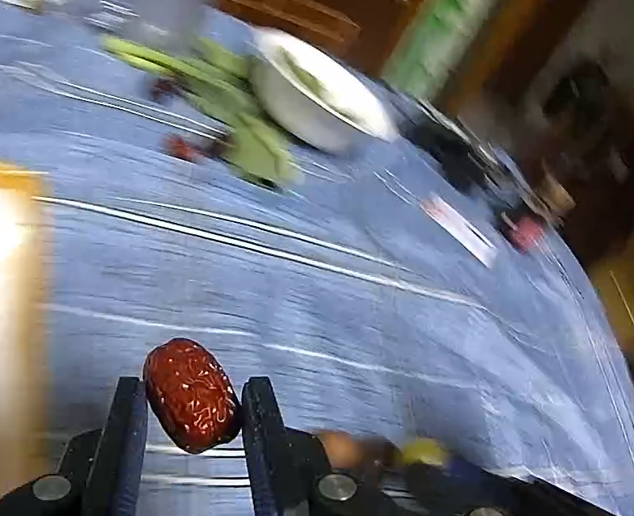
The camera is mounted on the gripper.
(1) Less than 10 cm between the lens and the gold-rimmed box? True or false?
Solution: False.
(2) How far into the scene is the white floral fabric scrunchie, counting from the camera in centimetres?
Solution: This photo doesn't show any white floral fabric scrunchie.
